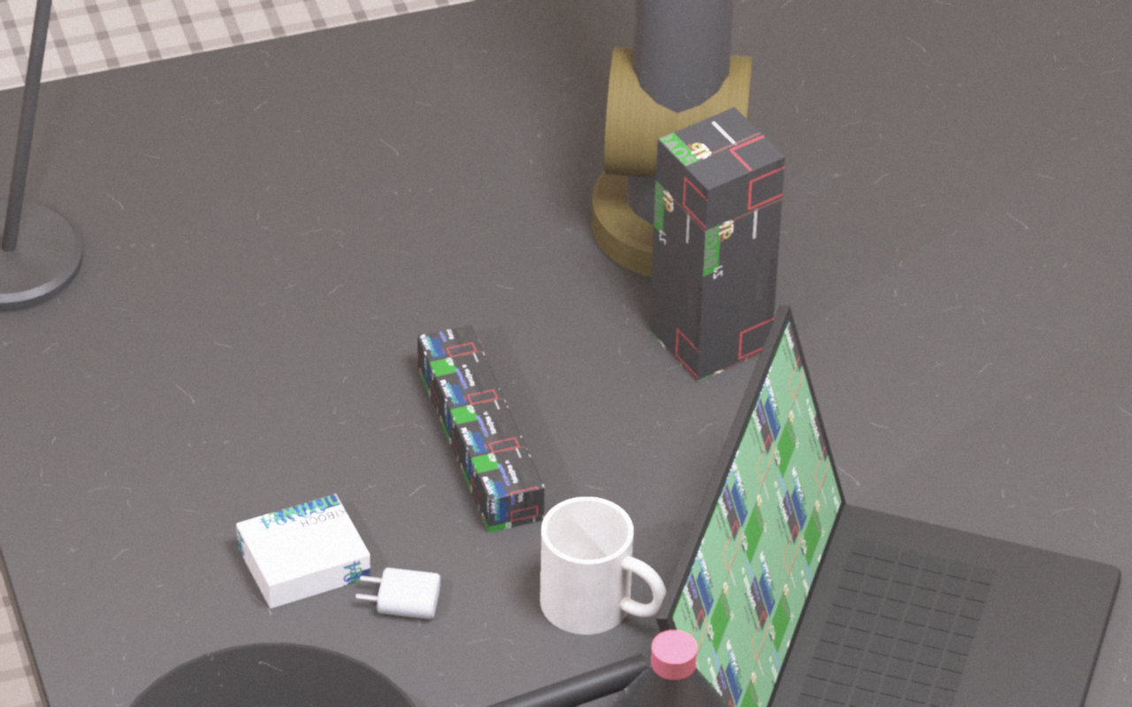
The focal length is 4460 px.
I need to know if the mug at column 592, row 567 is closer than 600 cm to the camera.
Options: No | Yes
Yes
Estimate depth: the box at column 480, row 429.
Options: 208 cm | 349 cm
349 cm
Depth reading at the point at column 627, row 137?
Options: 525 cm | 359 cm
359 cm
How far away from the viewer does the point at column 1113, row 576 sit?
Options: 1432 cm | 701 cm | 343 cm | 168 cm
343 cm
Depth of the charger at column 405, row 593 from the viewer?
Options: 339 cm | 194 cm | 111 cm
339 cm
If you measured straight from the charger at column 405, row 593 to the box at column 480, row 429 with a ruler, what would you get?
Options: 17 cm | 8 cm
17 cm
